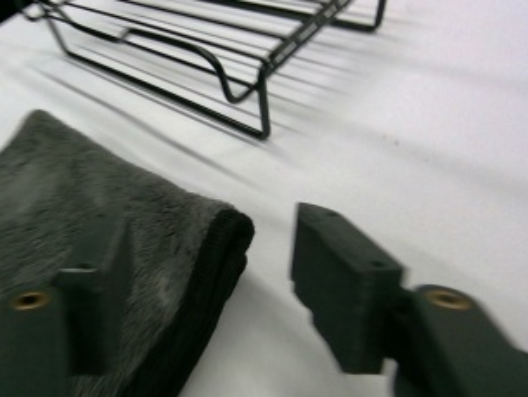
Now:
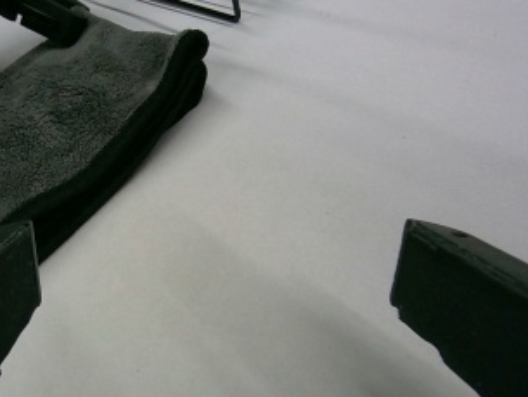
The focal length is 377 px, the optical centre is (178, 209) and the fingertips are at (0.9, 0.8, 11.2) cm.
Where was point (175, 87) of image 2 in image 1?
[210, 306]
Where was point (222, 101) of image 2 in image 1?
[268, 295]
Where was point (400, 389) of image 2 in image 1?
out of view
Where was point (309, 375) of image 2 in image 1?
out of view
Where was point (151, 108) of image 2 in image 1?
[177, 343]
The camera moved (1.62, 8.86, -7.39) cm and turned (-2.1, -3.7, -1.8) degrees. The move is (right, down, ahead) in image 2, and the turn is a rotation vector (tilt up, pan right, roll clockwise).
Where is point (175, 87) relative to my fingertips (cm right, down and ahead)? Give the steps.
In image 1: (210, 306)
Lens distortion: small
With the camera's turn undone = (210, 306) rotated by (2.1, 3.7, 1.8) degrees = (231, 293)
Parallax in y = 293 - 87 = 206 px
Pixels from centre = 293 - 209 = 84 px
Depth = (focal length × move down - pixels from centre × move ahead) / parallax = (377 × 8.86 - 84 × (-7.39)) / 206 = (3340.22 - (-620.76)) / 206 = 3960.98 / 206 = 19.2 cm
Right of the camera = (x - centre x) × depth / focal length = (175 - 178) × 19.2 / 377 = -0.2 cm
Down from the camera = (y - centre y) × depth / focal length = (87 - 209) × 19.2 / 377 = -6.2 cm
From the fingertips = (right, down, depth) - fingertips = (-0.2, -6.2, 19.2) - (0.9, 0.8, 11.2) = (-1.1, -7.0, 8.0) cm
Is that point where the fingertips would close? no
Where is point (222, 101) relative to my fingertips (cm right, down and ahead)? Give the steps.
In image 1: (268, 295)
Lens distortion: small
With the camera's turn undone = (268, 295) rotated by (2.1, 3.7, 1.8) degrees = (291, 285)
Parallax in y = 285 - 101 = 184 px
Pixels from centre = 285 - 209 = 76 px
Depth = (focal length × move down - pixels from centre × move ahead) / parallax = (377 × 8.86 - 76 × (-7.39)) / 184 = (3340.22 - (-561.64)) / 184 = 3901.86 / 184 = 21.2 cm
Right of the camera = (x - centre x) × depth / focal length = (222 - 178) × 21.2 / 377 = 2.5 cm
Down from the camera = (y - centre y) × depth / focal length = (101 - 209) × 21.2 / 377 = -6.1 cm
From the fingertips = (right, down, depth) - fingertips = (2.5, -6.1, 21.2) - (0.9, 0.8, 11.2) = (1.6, -6.9, 10.0) cm
Is that point where the fingertips would close? no
